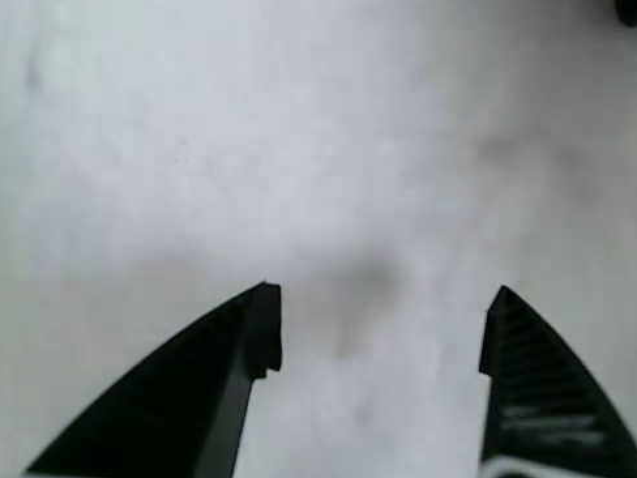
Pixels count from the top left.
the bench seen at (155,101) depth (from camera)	16.5 centimetres
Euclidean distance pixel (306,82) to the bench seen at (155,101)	4.3 centimetres
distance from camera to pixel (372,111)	16.3 centimetres
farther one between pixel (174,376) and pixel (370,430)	pixel (370,430)
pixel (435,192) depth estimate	15.8 centimetres
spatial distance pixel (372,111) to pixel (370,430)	8.4 centimetres
